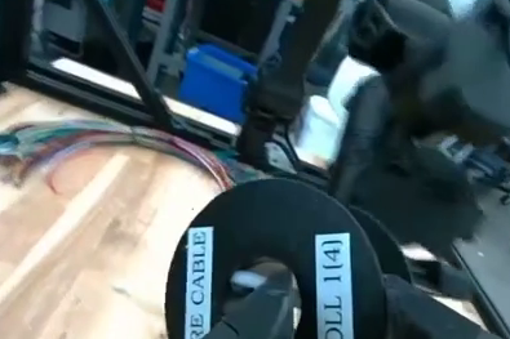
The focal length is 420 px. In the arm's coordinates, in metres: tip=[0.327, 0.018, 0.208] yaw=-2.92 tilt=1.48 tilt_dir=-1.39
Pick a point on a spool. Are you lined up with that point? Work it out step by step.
Spool: pixel (297, 226)
Spot straight below the gripper: (340, 288)
Offset right in the image ~ -0.016 m
Offset up in the image ~ 0.005 m
Image right, in the arm's axes = (cos(yaw), sin(yaw)) = (cos(-2.92), sin(-2.92)) = (-0.976, -0.220)
Image up, in the arm's axes = (-sin(yaw), cos(yaw)) = (0.220, -0.976)
Move = offset right * image right + offset up * image up = -0.016 * (-0.976, -0.220) + 0.005 * (0.220, -0.976) = (0.017, -0.001) m
Goal = tip + move = (0.327, 0.018) + (0.017, -0.001) = (0.344, 0.017) m
Distance to move = sqrt(0.017**2 + (-0.001)**2) = 0.017 m
Lined up (within 0.02 m)? 0.017 < 0.02, so yes
